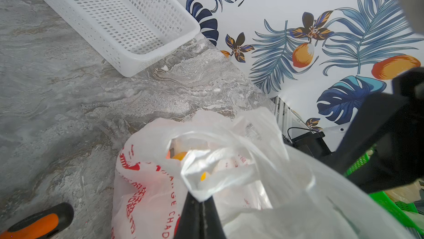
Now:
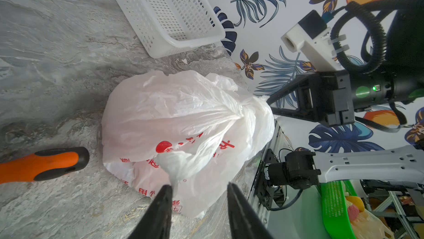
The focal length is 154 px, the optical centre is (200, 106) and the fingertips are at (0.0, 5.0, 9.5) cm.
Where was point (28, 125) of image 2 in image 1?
[1, 197]
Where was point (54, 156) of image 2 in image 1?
[29, 227]
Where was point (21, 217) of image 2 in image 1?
out of view
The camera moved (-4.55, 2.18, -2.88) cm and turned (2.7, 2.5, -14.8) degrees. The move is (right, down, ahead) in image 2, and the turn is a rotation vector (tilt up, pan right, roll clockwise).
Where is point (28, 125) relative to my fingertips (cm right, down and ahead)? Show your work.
Match in image 1: (1, 197)
Lens distortion: small
Without the rotation = (1, 197) rotated by (-2.7, -2.5, 14.8) degrees = (-43, 153)
Parallax in x = -43 - 28 = -71 px
Pixels from centre = -43 - 200 = -243 px
Depth = (focal length × move right - pixels from centre × move ahead) / parallax = (154 × (-4.55) - (-243) × (-2.88)) / (-71) = (-700.7 - 699.84) / (-71) = -1400.54 / (-71) = 19.7 cm
Right of the camera = (x - centre x) × depth / focal length = (28 - 200) × 19.7 / 154 = -22.0 cm
Down from the camera = (y - centre y) × depth / focal length = (125 - 106) × 19.7 / 154 = 2.4 cm
Offset = (right, down, depth) - fingertips = (-22.0, 2.4, 19.7) - (0.0, 5.0, 9.5) = (-22.0, -2.6, 10.2) cm
Is that point where the fingertips would close? no
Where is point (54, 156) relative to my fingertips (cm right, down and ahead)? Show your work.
Match in image 1: (29, 227)
Lens distortion: small
Without the rotation = (29, 227) rotated by (-2.7, -2.5, 14.8) degrees = (-22, 193)
Parallax in x = -22 - 54 = -76 px
Pixels from centre = -22 - 200 = -222 px
Depth = (focal length × move right - pixels from centre × move ahead) / parallax = (154 × (-4.55) - (-222) × (-2.88)) / (-76) = (-700.7 - 639.36) / (-76) = -1340.06 / (-76) = 17.6 cm
Right of the camera ≈ -16.7 cm
Down from the camera ≈ 5.4 cm
Offset = (right, down, depth) - fingertips = (-16.7, 5.4, 17.6) - (0.0, 5.0, 9.5) = (-16.7, 0.4, 8.1) cm
Is that point where the fingertips would close? no
